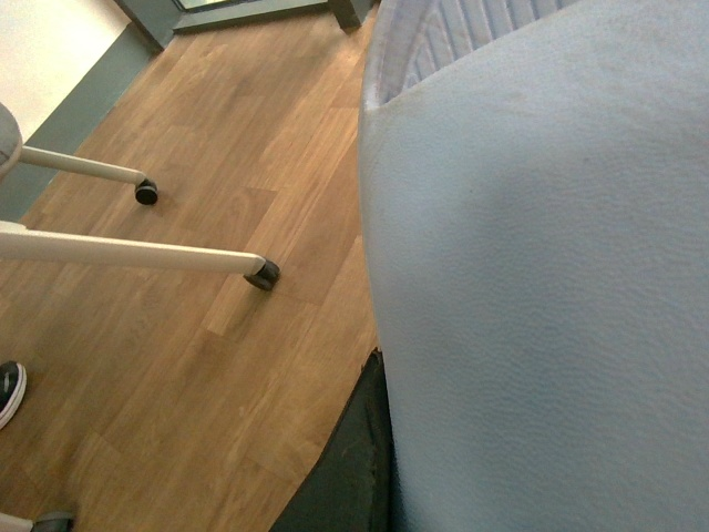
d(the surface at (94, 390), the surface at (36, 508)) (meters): 0.205
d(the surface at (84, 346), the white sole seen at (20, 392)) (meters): 0.153
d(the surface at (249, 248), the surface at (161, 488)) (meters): 0.423
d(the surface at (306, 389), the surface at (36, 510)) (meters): 0.546
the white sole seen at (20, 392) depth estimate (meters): 0.907
